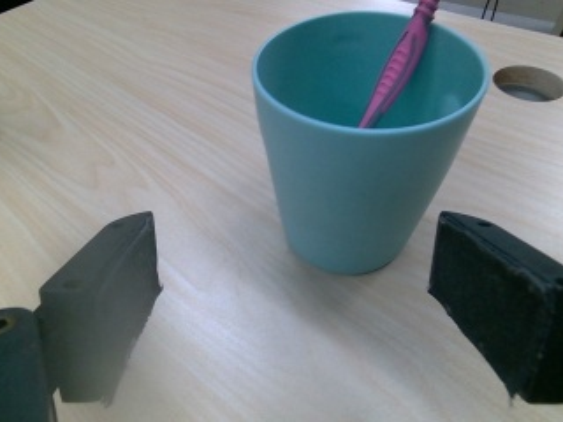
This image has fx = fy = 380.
**Question:** The point at column 299, row 134 or the point at column 537, row 44: which one is farther away from the camera?
**Answer:** The point at column 537, row 44

**Question:** Calculate the distance from the point at column 78, row 227 to the point at column 537, row 44. Give it in cm.
**Answer:** 39.0 centimetres

**Question:** Report the depth value at the point at column 312, row 176. Give it in cm.
**Answer:** 14.2 centimetres

